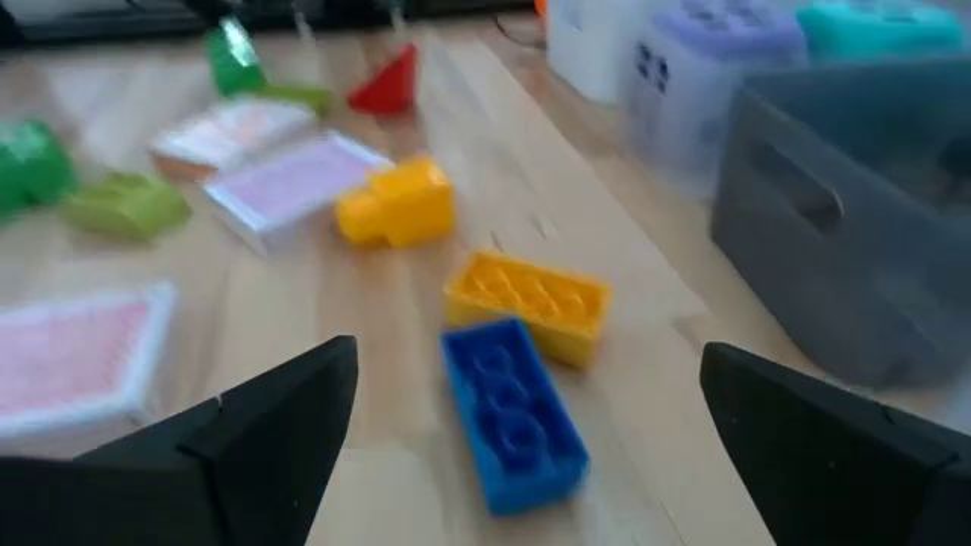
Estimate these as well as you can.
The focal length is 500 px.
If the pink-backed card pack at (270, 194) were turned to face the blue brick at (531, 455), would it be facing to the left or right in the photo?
right
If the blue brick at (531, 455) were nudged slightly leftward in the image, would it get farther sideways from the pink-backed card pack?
no
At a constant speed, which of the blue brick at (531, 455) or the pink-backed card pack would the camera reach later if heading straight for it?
the pink-backed card pack
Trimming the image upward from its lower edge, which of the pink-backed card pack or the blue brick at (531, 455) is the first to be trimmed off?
the blue brick
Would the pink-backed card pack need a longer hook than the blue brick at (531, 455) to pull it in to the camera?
yes
